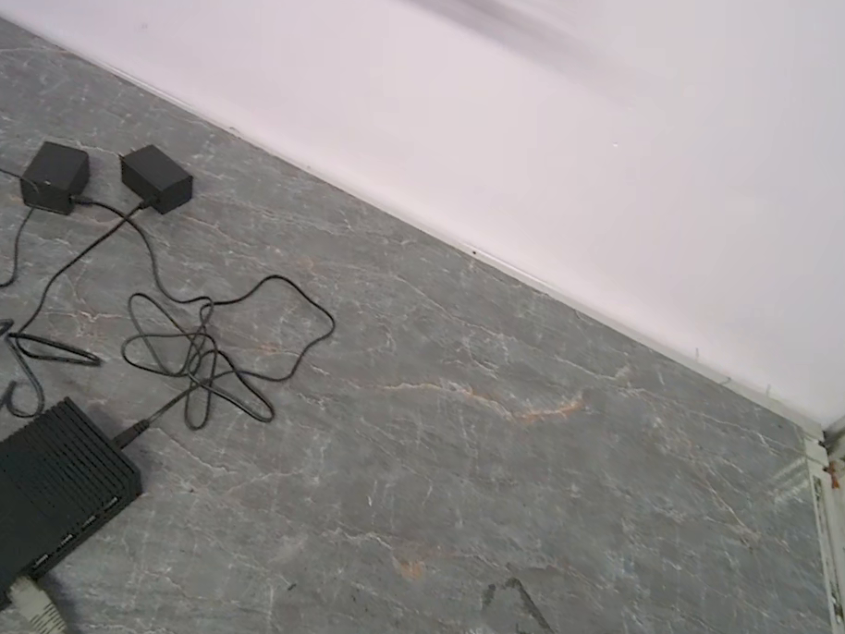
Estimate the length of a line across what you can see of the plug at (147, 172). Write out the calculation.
Real size ≈ 5.9 cm
Endpoints: (125, 155), (184, 201)
Size in the image = √((184 - 125)² + (201 - 155)²) = 75 px
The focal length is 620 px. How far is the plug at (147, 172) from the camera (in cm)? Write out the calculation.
Distance from the camera = focal length × real size / size in the image = 620 × 5.9 / 75 = 48.8 cm
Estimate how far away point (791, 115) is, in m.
0.476
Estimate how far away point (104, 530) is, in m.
0.360
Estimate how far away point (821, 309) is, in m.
0.559
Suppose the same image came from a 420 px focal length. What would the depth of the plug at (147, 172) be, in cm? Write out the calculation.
Distance from the camera = focal length × real size / size in the image = 420 × 5.9 / 75 = 33.0 cm
